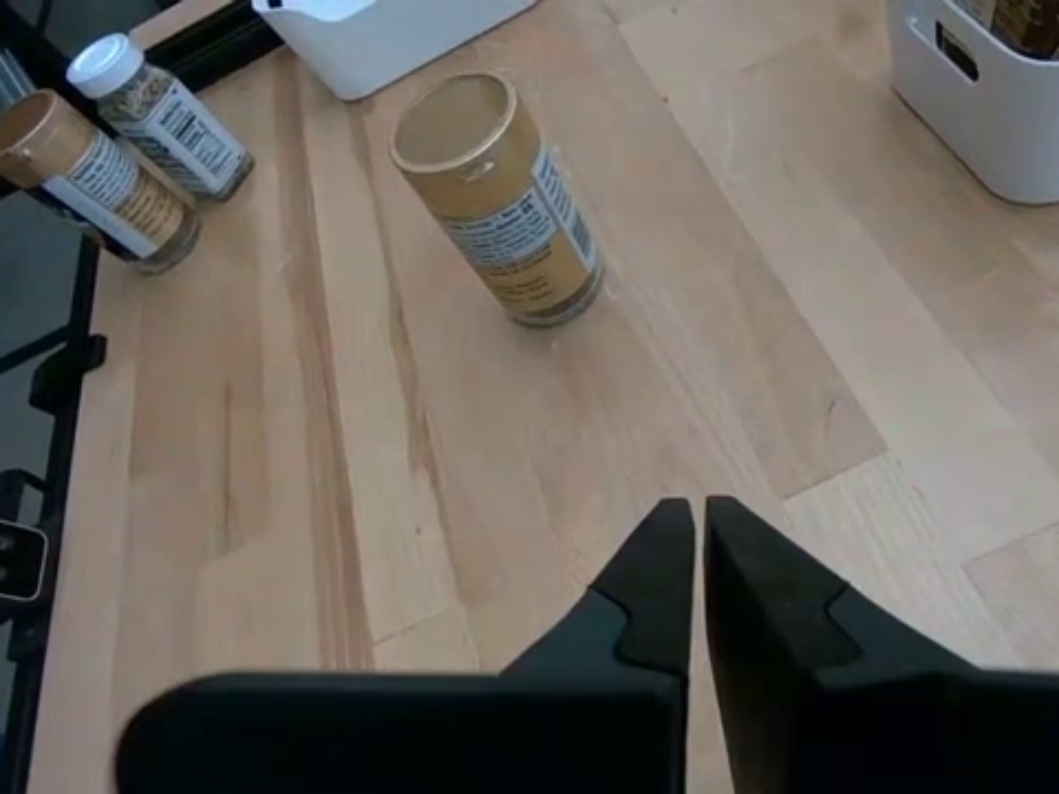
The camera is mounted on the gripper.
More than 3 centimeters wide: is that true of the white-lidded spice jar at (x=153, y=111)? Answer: Yes
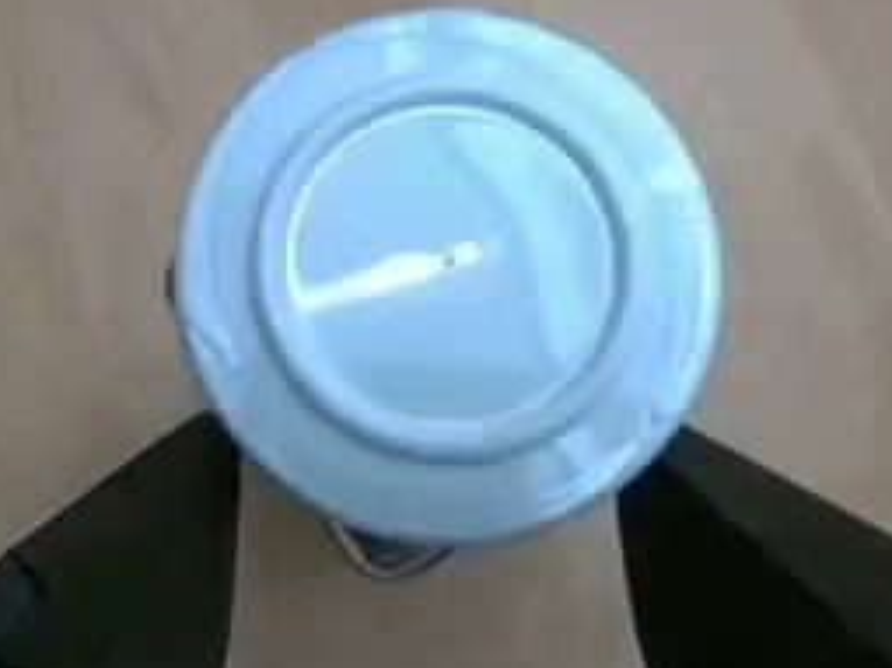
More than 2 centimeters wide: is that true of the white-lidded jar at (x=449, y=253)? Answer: Yes
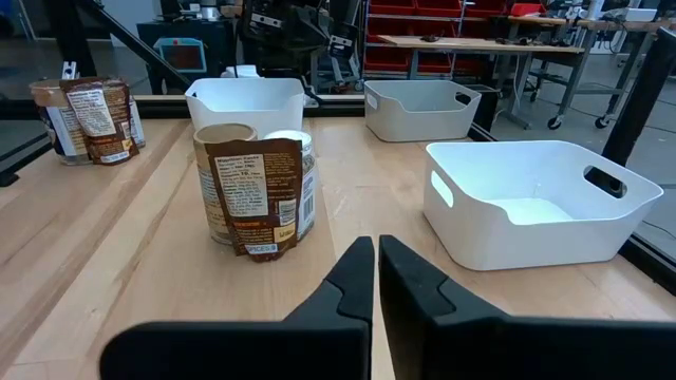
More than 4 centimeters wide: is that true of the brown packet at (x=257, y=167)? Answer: Yes
